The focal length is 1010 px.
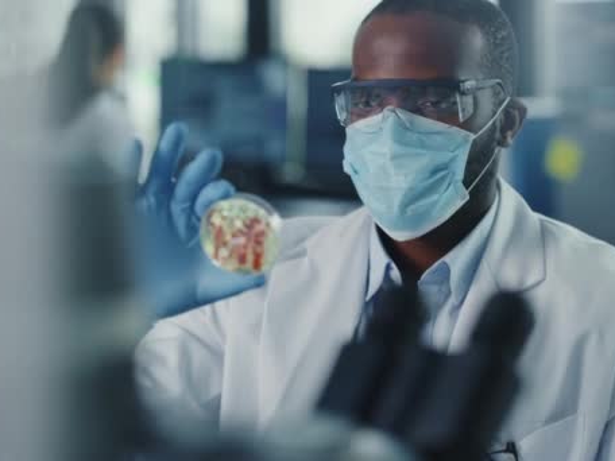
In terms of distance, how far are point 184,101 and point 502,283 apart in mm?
2898

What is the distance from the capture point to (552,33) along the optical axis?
68.1 inches

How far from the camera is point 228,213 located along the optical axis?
1309 mm

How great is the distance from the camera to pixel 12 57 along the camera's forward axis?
1.63 feet

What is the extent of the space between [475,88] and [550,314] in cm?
29

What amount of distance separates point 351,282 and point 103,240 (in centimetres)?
82

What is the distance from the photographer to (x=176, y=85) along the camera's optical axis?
378 cm

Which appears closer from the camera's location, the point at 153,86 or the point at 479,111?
the point at 479,111

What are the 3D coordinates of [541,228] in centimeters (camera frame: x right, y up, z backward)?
(30, 0, -127)

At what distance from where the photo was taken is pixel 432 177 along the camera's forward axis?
131 cm

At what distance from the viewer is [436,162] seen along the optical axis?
129 centimetres

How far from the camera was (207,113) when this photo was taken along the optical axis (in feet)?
14.5

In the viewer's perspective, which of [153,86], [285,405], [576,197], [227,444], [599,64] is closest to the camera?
[227,444]

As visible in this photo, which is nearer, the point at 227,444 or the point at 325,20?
the point at 227,444

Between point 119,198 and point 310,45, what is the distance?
5.15 m

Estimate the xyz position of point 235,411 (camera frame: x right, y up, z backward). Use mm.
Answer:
(-90, -226, -1262)

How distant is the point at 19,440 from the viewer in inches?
18.6

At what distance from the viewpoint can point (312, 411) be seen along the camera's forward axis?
0.49 m

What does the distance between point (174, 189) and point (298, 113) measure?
344 centimetres

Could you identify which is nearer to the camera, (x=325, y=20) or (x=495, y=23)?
(x=495, y=23)

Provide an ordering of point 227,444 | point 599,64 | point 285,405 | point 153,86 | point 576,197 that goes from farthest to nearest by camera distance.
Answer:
point 599,64, point 576,197, point 153,86, point 285,405, point 227,444

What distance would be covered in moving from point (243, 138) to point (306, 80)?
554mm

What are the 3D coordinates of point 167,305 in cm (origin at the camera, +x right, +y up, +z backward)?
(-18, -10, -134)
